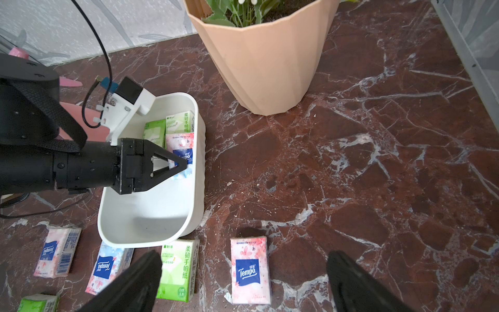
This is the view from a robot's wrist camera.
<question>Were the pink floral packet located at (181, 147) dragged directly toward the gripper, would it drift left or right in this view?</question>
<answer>right</answer>
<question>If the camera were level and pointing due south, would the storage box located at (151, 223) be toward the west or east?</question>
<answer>east</answer>
